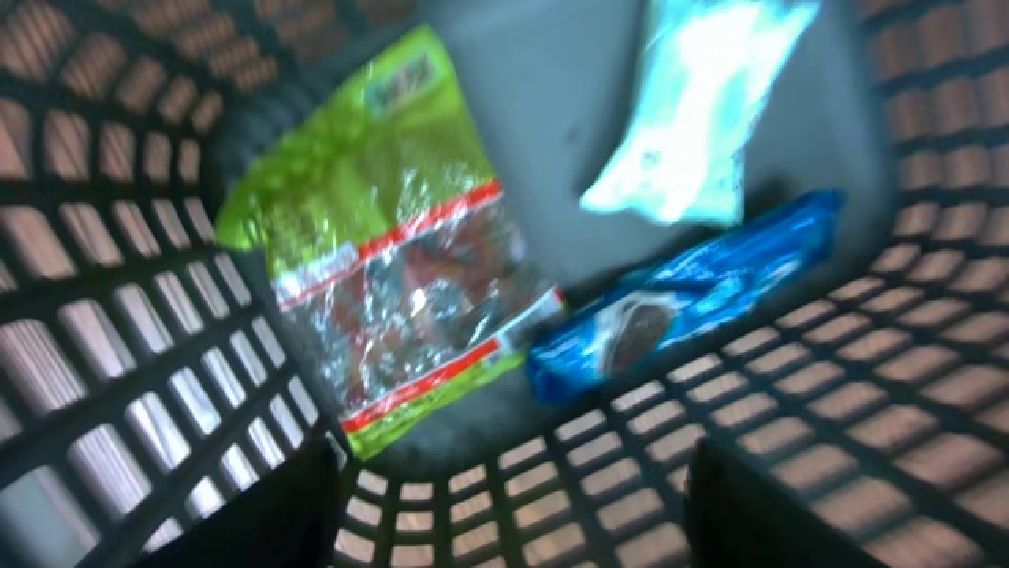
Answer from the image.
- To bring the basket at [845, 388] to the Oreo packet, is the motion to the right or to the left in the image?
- left
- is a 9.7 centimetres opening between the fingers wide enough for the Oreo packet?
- yes
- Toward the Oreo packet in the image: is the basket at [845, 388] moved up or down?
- up
